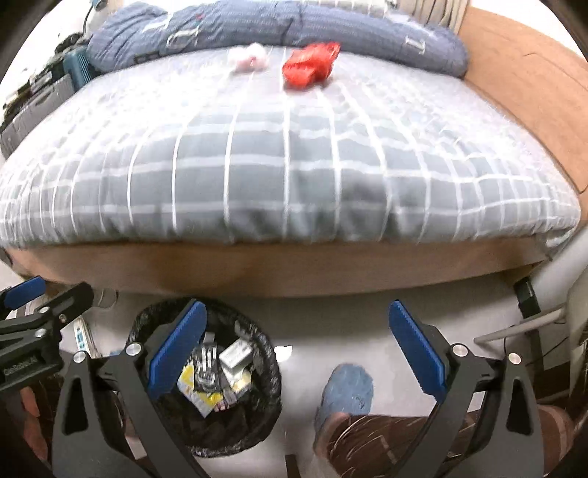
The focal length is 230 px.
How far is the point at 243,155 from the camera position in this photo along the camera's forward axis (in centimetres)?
17.2

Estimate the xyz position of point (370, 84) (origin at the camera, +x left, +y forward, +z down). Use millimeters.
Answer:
(-136, 346, -298)

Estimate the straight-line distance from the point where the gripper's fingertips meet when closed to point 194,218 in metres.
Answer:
0.11

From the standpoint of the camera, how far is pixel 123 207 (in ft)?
0.54

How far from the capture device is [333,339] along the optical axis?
0.58 m

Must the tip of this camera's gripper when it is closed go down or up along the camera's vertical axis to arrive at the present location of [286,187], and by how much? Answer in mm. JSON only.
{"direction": "up", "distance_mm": 79}

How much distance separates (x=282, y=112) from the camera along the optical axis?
0.20 meters

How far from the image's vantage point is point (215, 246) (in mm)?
236

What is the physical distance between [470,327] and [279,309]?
695 millimetres

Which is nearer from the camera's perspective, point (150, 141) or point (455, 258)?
point (150, 141)

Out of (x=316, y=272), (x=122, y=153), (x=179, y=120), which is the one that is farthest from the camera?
(x=316, y=272)

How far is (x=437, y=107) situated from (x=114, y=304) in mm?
1033

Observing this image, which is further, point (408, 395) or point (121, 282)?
point (408, 395)

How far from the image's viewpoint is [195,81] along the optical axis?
0.30m

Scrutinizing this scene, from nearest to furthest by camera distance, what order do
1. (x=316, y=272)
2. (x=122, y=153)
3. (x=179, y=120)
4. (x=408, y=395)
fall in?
(x=122, y=153), (x=179, y=120), (x=316, y=272), (x=408, y=395)

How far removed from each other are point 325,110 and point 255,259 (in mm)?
187

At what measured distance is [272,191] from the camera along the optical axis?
17.8 centimetres

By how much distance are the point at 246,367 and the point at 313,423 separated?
23.7 cm

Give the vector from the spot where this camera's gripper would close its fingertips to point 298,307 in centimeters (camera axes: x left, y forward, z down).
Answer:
(0.4, 49.5, 15.4)

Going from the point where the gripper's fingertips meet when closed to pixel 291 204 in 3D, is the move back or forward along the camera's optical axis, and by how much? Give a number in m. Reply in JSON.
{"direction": "forward", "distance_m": 0.056}

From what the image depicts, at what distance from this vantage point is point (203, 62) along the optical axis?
16.95 inches

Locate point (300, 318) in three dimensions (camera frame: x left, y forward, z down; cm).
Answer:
(-0.1, 60.6, 21.8)

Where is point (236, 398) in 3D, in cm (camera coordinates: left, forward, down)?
(14.2, 40.4, 35.4)

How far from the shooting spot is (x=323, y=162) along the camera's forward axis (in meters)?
0.18

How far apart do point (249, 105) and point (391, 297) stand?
0.65 meters

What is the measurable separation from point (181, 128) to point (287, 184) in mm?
120

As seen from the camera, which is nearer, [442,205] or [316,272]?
[442,205]
